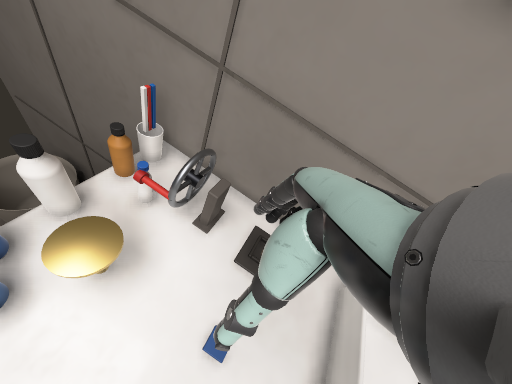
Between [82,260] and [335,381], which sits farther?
[335,381]

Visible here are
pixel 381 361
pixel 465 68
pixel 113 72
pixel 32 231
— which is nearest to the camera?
pixel 465 68

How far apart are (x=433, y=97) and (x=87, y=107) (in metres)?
1.015

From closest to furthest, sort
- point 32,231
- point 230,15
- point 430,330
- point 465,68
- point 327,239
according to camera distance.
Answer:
point 430,330
point 327,239
point 465,68
point 230,15
point 32,231

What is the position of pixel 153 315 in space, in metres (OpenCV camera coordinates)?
(-0.199, 0.239, 0.385)

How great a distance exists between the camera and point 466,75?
11.14 inches

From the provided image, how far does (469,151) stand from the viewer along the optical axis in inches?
13.07

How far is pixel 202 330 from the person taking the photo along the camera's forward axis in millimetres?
399

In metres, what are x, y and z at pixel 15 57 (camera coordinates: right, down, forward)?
(-0.908, -0.508, 0.750)

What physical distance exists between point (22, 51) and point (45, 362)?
1.003 m

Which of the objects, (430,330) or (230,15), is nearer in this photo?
(430,330)

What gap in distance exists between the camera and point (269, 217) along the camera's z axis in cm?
21.8

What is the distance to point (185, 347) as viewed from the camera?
14.74 inches

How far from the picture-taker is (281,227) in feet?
0.315

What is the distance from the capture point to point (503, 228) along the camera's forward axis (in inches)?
1.32

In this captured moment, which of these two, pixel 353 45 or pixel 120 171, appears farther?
pixel 120 171

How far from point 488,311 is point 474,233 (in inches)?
0.51

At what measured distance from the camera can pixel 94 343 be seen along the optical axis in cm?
33.5

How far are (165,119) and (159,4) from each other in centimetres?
26.4

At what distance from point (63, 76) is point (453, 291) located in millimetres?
1050

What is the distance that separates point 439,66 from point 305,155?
253 millimetres

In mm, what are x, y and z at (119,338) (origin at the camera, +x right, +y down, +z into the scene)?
(-240, 258, 349)

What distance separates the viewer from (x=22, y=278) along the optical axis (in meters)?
0.349
